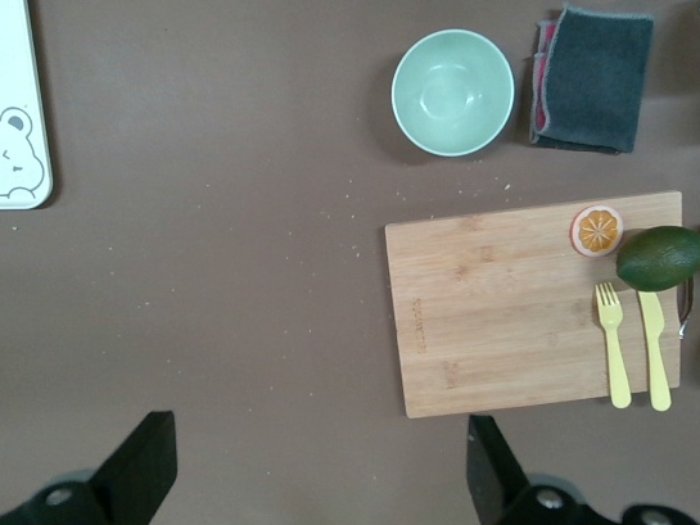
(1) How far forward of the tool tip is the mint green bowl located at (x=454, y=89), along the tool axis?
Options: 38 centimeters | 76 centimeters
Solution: 38 centimeters
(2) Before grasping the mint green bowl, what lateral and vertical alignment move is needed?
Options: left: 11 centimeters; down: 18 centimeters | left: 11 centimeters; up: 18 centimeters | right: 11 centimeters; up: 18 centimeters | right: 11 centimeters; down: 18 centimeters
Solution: right: 11 centimeters; up: 18 centimeters
